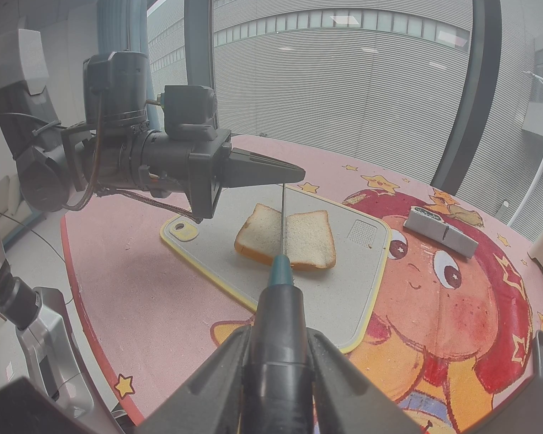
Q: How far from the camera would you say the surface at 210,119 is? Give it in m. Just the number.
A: 0.137
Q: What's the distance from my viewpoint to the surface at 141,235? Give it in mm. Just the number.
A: 219
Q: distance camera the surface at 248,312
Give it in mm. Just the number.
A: 141
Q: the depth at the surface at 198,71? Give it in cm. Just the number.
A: 98.5
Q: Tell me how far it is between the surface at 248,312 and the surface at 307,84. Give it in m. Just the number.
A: 1.014
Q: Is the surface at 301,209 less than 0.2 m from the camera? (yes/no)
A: no
